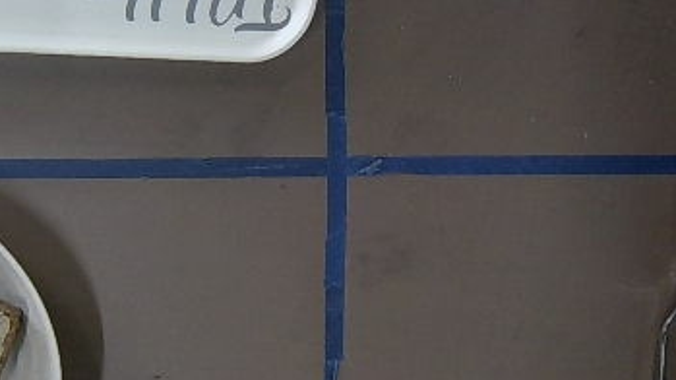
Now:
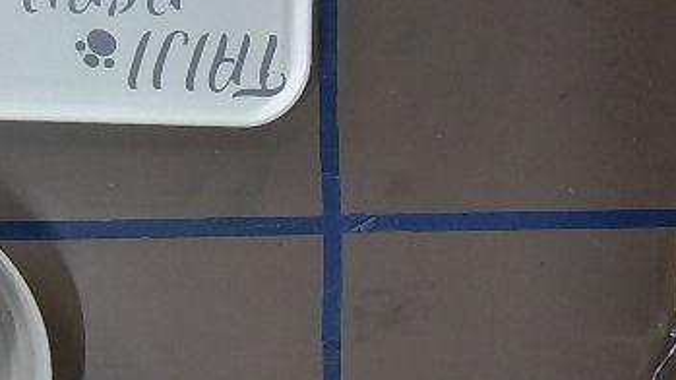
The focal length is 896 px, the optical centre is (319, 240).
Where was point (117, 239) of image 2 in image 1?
[113, 179]
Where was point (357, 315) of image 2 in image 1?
[361, 260]
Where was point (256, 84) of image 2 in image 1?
[260, 18]
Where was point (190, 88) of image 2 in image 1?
[191, 20]
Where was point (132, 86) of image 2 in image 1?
[130, 18]
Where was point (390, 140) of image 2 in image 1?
[398, 79]
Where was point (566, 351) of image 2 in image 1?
[575, 301]
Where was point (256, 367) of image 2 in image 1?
[257, 313]
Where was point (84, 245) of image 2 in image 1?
[82, 184]
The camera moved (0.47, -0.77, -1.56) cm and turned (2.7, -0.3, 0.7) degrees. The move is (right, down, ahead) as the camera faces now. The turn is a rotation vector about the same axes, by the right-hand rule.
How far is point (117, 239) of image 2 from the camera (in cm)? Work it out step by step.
Same point in image 1: (113, 179)
Lens distortion: small
Without the rotation = (113, 179) rotated by (-2.7, 0.3, -0.7) degrees = (118, 224)
Disparity in y = 224 − 239 = -15 px
Pixels from centre = 224 − 240 = -16 px
Depth = (focal length × move down − pixels from centre × move ahead) / disparity = (896 × (-0.77) − (-16) × (-1.56)) / (-15) = (-689.92 − 24.96) / (-15) = -714.88 / (-15) = 47.7 cm
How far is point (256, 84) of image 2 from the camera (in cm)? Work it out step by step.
Same point in image 1: (260, 18)
Lens distortion: small
Without the rotation = (260, 18) rotated by (-2.7, 0.3, -0.7) degrees = (263, 63)
Disparity in y = 63 − 84 = -21 px
Pixels from centre = 63 − 240 = -177 px
Depth = (focal length × move down − pixels from centre × move ahead) / disparity = (896 × (-0.77) − (-177) × (-1.56)) / (-21) = (-689.92 − 276.12) / (-21) = -966.04 / (-21) = 46.0 cm
